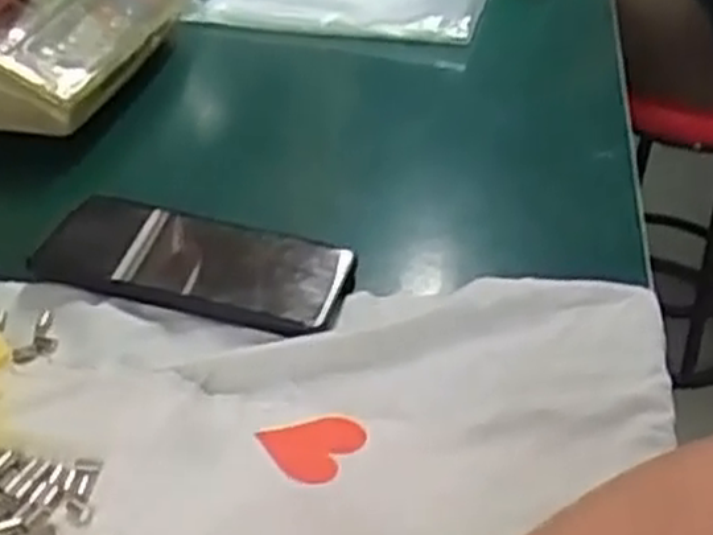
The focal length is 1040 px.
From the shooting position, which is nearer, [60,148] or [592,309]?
[592,309]

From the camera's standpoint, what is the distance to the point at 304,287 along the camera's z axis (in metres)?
0.547

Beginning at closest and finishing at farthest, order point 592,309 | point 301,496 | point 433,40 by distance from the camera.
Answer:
point 301,496, point 592,309, point 433,40

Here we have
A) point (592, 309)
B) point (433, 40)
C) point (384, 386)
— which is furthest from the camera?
point (433, 40)

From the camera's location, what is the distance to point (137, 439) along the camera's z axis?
0.450 m

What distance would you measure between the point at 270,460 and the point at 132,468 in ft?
0.190

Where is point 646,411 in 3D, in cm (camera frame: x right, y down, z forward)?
(13.3, 6.6, 47.8)

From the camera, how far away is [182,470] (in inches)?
17.28

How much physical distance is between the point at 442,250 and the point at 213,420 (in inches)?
7.22

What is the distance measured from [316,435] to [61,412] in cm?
11.3

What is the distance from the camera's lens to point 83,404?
1.519 feet

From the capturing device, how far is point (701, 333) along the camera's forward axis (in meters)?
1.690

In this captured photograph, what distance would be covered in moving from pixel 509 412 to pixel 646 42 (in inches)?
38.10

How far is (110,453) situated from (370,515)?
0.114 meters

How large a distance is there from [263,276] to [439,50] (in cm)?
38.9

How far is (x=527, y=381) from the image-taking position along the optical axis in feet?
1.624

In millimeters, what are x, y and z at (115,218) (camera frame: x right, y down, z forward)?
(-136, -27, 584)

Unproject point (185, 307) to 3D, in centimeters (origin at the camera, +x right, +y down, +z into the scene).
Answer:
(-8.7, 2.0, 53.0)

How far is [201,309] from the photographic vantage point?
20.78 inches

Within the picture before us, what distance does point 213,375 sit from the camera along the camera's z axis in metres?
0.479

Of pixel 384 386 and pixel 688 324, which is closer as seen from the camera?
pixel 384 386

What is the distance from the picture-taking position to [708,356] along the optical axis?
1.695 meters

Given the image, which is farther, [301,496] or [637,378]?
[637,378]
